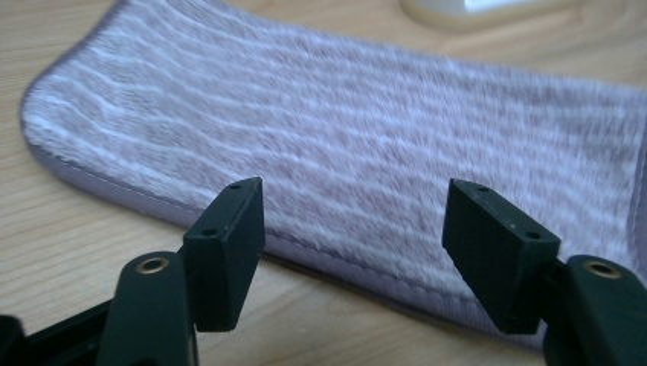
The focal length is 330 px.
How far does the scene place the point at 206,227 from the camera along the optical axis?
73 millimetres

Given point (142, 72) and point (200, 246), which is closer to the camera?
point (200, 246)

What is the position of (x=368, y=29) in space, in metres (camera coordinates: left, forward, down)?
(-0.029, 0.217, -0.101)

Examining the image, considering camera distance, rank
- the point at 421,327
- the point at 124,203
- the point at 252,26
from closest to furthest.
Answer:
1. the point at 421,327
2. the point at 124,203
3. the point at 252,26

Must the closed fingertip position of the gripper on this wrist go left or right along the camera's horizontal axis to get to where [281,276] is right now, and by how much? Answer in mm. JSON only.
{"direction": "left", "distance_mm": 27}

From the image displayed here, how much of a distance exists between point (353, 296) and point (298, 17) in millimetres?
184

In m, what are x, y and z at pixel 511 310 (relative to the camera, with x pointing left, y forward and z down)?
(-0.042, 0.073, 0.028)

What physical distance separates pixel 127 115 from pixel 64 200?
0.051 m

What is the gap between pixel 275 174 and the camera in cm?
15.3

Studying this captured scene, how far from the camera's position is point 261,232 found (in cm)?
9.6

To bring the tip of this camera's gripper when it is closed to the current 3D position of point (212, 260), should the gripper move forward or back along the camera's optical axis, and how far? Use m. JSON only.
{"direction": "back", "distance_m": 0.043}

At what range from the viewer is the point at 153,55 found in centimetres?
19.6

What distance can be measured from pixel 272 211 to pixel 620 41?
0.253 m

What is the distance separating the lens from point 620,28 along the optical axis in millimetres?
226

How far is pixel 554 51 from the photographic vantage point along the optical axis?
0.210 meters

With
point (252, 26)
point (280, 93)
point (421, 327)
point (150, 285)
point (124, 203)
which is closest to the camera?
point (150, 285)

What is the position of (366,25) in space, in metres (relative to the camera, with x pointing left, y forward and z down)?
(-0.029, 0.220, -0.106)

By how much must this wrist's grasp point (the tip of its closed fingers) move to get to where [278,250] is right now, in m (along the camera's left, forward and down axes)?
(0.028, 0.020, 0.020)

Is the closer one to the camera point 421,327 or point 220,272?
point 220,272

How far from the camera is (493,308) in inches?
3.09

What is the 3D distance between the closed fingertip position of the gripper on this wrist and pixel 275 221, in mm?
40

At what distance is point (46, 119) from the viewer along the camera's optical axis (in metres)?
0.165

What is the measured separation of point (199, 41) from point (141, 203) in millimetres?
116

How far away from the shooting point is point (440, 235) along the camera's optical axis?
0.453 ft

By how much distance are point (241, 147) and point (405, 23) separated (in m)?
0.143

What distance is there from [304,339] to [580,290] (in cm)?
8.9

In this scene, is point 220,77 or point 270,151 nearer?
point 270,151
